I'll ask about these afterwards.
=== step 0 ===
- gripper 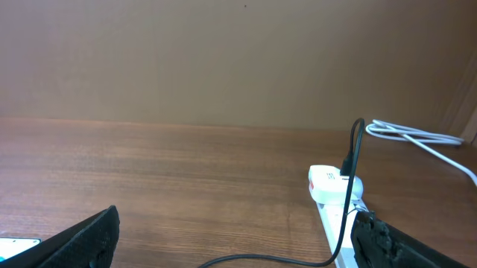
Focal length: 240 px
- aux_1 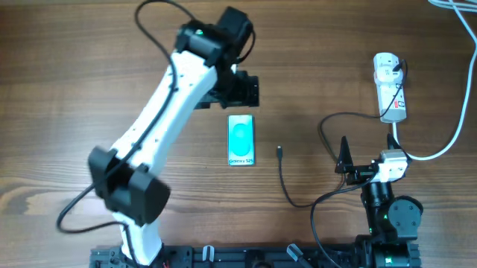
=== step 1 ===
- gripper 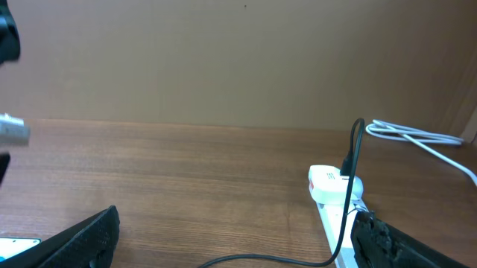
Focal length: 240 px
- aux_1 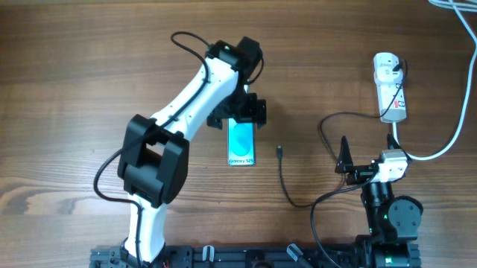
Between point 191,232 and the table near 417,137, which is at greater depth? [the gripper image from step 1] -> The table near 417,137
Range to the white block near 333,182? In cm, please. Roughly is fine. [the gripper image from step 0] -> 34 centimetres
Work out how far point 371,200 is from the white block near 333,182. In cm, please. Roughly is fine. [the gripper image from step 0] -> 11 centimetres
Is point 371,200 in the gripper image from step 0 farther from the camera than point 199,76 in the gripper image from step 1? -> No
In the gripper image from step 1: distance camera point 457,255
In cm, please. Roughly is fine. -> 30 centimetres
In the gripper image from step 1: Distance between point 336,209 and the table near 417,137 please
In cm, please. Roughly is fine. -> 41 centimetres
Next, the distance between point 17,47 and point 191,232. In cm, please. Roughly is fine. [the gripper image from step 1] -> 28 centimetres
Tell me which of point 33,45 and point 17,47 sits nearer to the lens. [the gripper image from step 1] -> Point 17,47
